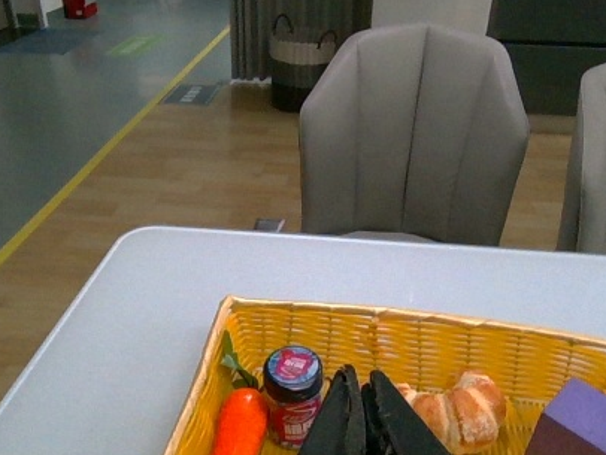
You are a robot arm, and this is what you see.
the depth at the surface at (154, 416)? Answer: About 53.1 cm.
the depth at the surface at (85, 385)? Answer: About 56.6 cm.
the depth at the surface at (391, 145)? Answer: About 120.9 cm.
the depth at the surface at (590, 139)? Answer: About 98.8 cm.
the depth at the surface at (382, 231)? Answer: About 131.1 cm.
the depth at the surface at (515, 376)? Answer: About 53.9 cm.
